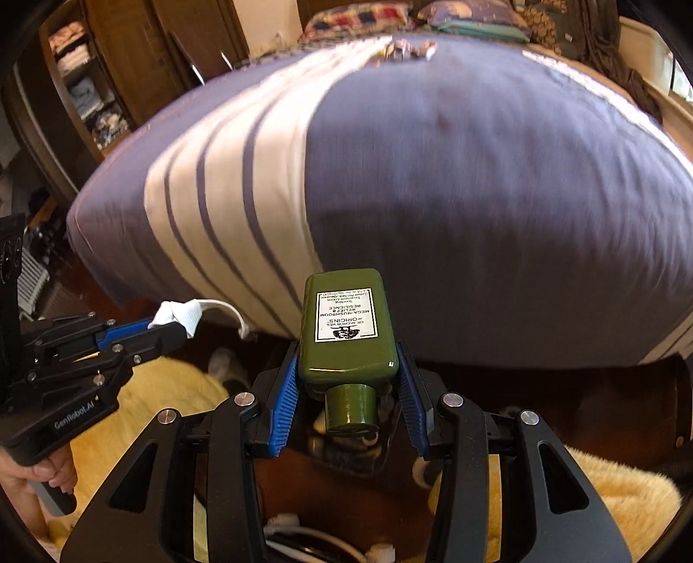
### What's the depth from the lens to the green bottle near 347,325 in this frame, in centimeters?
~11.4 cm

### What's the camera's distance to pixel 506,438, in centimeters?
~6.1 cm

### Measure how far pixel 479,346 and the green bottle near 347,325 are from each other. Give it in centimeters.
~18.9 cm

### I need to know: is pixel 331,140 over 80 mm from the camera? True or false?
true

